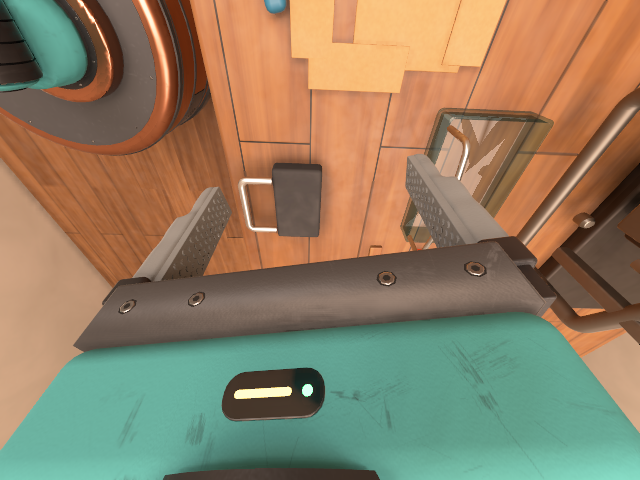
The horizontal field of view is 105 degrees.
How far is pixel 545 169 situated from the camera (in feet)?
1.34

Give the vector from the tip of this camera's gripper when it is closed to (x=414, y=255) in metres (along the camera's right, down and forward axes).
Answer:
(0.030, 0.037, -0.085)

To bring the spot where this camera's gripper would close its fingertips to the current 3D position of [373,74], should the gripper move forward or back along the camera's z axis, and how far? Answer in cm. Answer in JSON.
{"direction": "forward", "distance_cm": 16.7}

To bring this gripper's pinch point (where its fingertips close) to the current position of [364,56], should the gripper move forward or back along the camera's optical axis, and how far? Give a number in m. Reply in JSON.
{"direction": "forward", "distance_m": 0.155}

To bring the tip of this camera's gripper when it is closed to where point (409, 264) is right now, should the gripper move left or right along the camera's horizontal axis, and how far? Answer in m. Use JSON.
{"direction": "right", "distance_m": 0.027}

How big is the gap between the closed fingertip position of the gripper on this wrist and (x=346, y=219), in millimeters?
335

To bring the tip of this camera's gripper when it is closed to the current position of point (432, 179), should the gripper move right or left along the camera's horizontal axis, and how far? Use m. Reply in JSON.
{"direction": "right", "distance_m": 0.056}

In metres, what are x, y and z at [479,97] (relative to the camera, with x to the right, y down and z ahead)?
(0.221, -0.197, 0.338)

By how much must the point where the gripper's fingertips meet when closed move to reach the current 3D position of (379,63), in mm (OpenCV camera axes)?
(80, -190, 159)

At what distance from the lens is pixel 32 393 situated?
137.0 centimetres

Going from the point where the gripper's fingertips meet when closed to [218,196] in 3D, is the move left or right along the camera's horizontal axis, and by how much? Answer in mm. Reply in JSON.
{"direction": "left", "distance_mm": 56}

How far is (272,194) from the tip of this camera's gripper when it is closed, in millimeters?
308

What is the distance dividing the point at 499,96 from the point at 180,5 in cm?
78.0

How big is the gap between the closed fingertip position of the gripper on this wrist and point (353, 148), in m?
0.27

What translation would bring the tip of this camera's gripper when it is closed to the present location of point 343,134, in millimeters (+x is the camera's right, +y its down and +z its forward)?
(40, -128, 222)

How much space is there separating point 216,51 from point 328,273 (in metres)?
0.37

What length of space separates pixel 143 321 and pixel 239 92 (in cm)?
35.7

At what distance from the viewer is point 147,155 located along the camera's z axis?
3.916 ft

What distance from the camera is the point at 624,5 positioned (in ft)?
0.91

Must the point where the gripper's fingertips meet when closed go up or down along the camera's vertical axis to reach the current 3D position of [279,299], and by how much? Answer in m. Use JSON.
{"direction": "down", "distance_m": 0.048}
